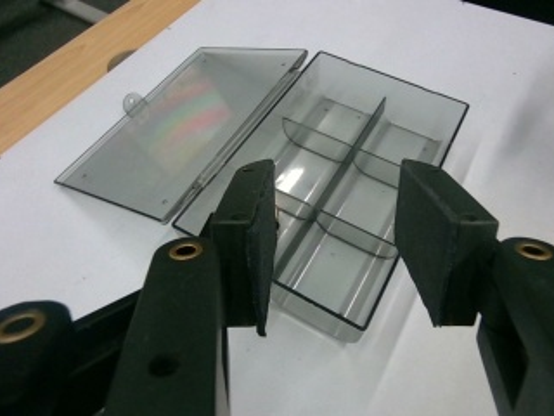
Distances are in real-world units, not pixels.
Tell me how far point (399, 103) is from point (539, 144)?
124 mm

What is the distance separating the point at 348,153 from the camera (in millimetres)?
270

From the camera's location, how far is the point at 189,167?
0.298 meters

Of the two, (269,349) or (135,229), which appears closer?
(269,349)

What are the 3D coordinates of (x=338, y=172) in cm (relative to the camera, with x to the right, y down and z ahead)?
(4.6, -2.6, 27.7)

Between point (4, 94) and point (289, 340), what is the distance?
0.358 m

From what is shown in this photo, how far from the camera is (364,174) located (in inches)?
11.18

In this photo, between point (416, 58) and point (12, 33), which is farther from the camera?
point (12, 33)

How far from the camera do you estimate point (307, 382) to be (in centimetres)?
21.4

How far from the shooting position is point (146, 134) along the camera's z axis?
319mm

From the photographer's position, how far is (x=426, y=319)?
226mm

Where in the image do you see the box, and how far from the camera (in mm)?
[333,184], 274 mm

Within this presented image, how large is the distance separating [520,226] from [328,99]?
184 millimetres

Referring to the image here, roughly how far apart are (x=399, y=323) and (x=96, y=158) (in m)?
0.256

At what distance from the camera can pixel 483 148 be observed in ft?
0.960

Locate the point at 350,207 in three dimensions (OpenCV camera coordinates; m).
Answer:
(0.054, -0.001, 0.270)

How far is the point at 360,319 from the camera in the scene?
0.229 meters
